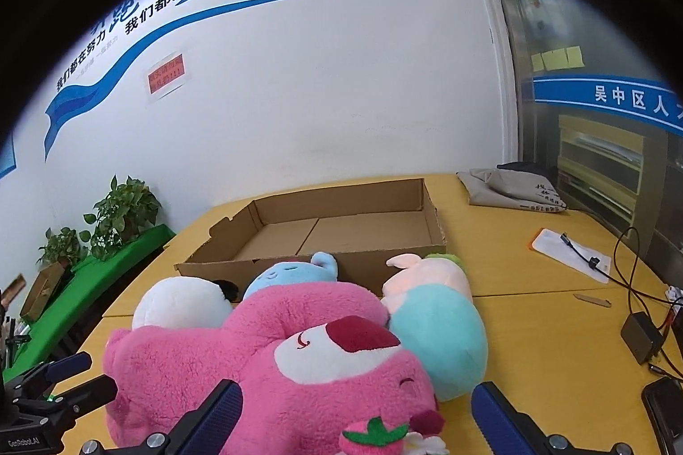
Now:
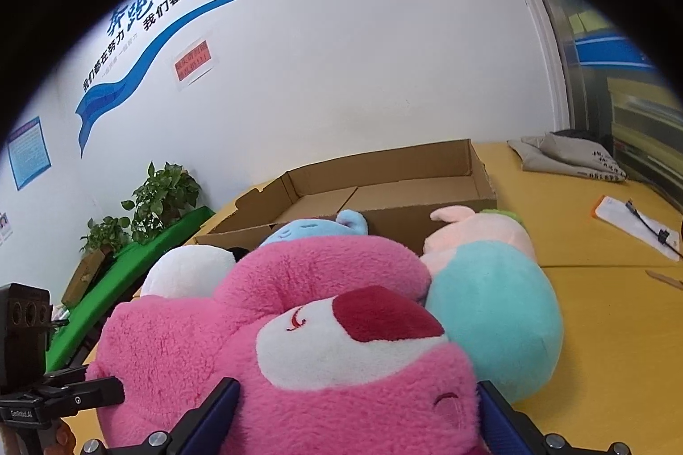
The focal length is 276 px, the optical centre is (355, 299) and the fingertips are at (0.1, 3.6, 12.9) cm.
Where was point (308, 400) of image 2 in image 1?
[325, 388]
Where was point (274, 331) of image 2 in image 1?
[287, 350]
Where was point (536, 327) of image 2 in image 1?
[470, 346]
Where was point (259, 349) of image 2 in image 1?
[278, 362]
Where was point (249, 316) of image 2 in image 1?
[263, 341]
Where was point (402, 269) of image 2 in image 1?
[368, 307]
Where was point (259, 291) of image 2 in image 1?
[268, 324]
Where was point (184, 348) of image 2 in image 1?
[211, 368]
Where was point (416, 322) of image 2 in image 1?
[383, 338]
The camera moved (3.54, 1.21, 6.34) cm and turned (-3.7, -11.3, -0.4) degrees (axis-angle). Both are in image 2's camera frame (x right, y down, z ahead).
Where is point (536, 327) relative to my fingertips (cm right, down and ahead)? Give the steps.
Same point in image 1: (470, 346)
Lens distortion: too large to triangulate
Estimated depth ≈ 11.2 cm
Right of the camera ≈ 8.8 cm
Down from the camera ≈ 1.4 cm
From the fingertips = (right, down, depth) − fingertips = (8.8, 1.4, 11.2) − (0.1, 3.6, 12.9) = (8.7, -2.2, -1.7) cm
Between the fingers? no
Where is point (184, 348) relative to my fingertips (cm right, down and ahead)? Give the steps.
Same point in image 1: (211, 368)
Lens distortion: too large to triangulate
Estimated depth ≈ 12.9 cm
Right of the camera ≈ -9.5 cm
Down from the camera ≈ 2.7 cm
From the fingertips = (right, down, depth) − fingertips = (-9.5, 2.7, 12.9) − (0.1, 3.6, 12.9) = (-9.6, -0.9, 0.0) cm
Between the fingers? no
